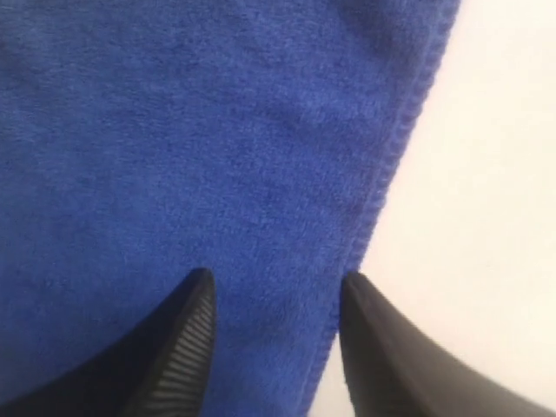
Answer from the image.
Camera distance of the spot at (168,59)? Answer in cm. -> About 14.2 cm.
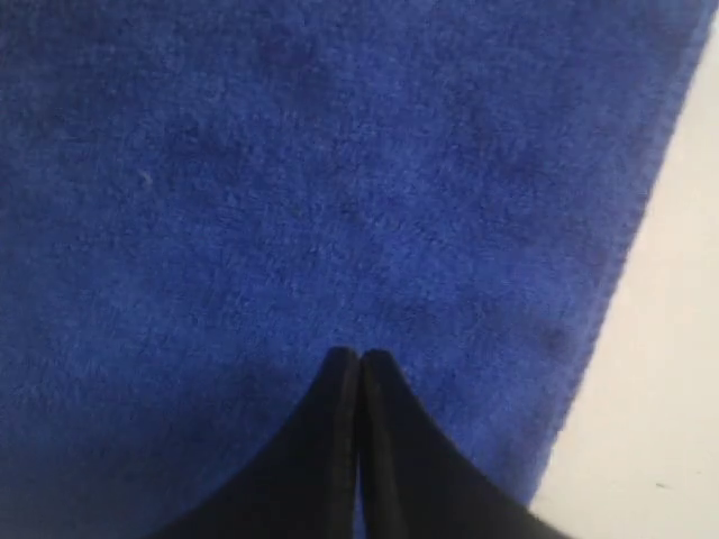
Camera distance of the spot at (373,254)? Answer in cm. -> About 14.1 cm.
